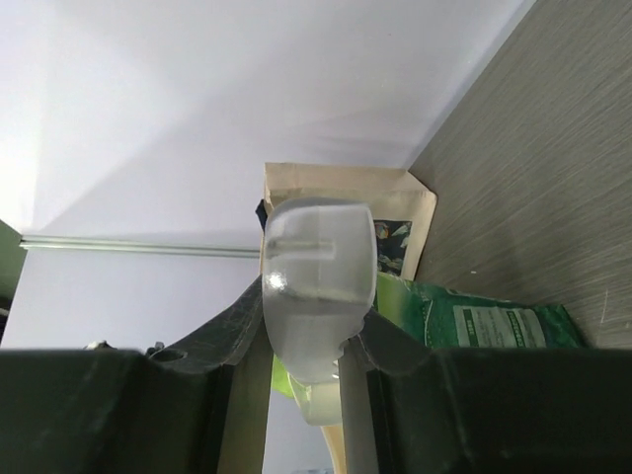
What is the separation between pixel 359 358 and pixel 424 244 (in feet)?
1.896

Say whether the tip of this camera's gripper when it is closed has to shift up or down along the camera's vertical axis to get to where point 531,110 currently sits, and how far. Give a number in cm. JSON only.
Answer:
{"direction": "up", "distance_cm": 15.0}

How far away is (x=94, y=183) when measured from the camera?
836mm

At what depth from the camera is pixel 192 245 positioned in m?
1.190

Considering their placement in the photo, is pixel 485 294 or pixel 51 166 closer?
pixel 485 294

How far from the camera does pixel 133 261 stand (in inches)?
45.71

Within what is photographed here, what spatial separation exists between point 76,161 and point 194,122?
0.290 metres

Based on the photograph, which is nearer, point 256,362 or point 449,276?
point 256,362

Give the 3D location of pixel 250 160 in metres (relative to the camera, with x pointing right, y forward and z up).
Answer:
(-0.132, 0.761, 0.150)

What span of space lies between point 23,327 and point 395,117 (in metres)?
1.115

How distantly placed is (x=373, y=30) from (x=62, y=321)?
1.101 metres

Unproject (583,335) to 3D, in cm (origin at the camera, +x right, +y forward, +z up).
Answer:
(22.5, 32.4, -8.3)

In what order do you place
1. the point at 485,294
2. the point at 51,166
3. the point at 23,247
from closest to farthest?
1. the point at 485,294
2. the point at 51,166
3. the point at 23,247

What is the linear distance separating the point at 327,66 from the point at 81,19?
0.311m

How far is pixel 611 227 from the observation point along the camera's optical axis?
11.91 inches

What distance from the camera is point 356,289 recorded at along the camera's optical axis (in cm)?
8.5

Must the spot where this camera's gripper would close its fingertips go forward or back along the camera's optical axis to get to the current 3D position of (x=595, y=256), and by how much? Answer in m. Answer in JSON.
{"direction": "forward", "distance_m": 0.166}

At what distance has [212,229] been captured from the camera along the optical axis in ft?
3.538

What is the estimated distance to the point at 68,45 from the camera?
503 mm

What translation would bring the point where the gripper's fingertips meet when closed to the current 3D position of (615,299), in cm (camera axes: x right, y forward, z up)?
(23.4, 14.7, -3.1)

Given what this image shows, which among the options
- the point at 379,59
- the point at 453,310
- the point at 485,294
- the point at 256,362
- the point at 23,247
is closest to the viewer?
the point at 256,362

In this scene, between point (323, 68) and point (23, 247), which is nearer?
point (323, 68)

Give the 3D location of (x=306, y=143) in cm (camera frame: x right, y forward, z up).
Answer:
(-2.0, 70.8, 17.0)

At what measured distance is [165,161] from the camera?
76.4 cm

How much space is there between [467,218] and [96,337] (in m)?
1.041

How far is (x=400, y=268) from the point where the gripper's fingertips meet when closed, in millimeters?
545

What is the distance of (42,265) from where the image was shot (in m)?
1.110
